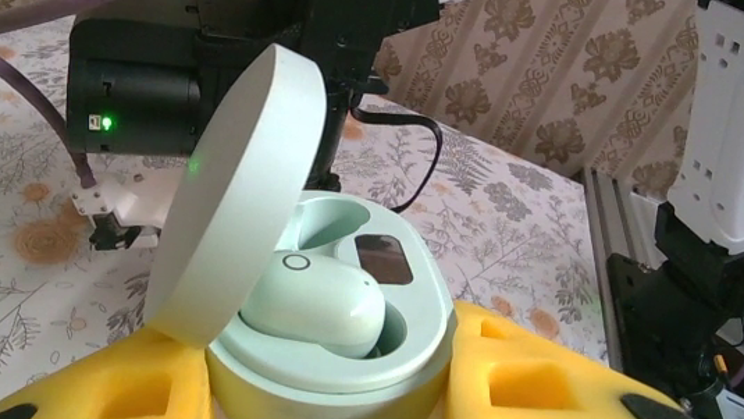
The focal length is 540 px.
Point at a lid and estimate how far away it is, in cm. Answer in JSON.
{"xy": [251, 160], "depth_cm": 6.3}
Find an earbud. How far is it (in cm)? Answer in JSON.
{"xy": [321, 299], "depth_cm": 7.3}
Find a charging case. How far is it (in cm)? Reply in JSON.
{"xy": [319, 407], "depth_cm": 6.6}
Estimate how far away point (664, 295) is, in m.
0.468
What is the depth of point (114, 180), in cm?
30.2
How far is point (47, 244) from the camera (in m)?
0.389
